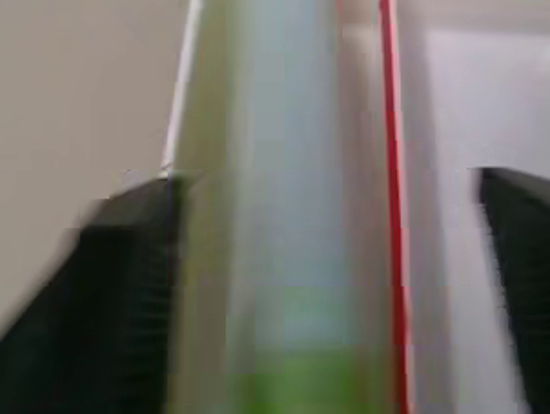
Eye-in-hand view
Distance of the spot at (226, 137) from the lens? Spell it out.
Thirteen centimetres
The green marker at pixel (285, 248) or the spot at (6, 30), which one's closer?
The green marker at pixel (285, 248)
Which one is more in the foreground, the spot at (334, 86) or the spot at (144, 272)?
The spot at (144, 272)
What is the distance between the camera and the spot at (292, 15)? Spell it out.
Fourteen centimetres
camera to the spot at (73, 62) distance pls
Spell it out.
Fifteen centimetres
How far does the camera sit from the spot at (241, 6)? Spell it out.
Fourteen centimetres
